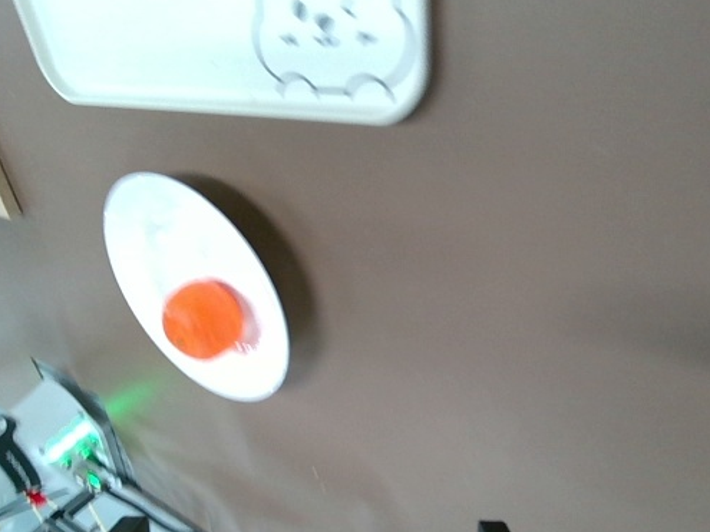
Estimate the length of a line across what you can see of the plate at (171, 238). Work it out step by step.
Real size ≈ 22.4 cm
Endpoints: (123, 177), (269, 395)
Size in pixels = sqrt((269 - 123)^2 + (395 - 177)^2) = 262 px
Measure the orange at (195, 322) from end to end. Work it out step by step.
Real size ≈ 6.9 cm
Endpoints: (168, 336), (239, 301)
Size in pixels = sqrt((239 - 168)^2 + (336 - 301)^2) = 79 px
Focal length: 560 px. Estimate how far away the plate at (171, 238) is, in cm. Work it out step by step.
Distance = focal length * real size / size in pixels = 560 * 22.4 / 262 = 47.9 cm
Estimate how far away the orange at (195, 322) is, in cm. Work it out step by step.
Distance = focal length * real size / size in pixels = 560 * 6.9 / 79 = 48.9 cm
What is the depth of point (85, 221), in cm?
60.3
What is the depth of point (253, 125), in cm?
40.1
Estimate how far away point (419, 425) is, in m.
0.463
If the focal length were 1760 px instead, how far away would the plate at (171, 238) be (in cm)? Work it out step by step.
Distance = focal length * real size / size in pixels = 1760 * 22.4 / 262 = 150.5 cm
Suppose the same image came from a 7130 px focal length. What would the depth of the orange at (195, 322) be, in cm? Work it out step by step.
Distance = focal length * real size / size in pixels = 7130 * 6.9 / 79 = 622.7 cm
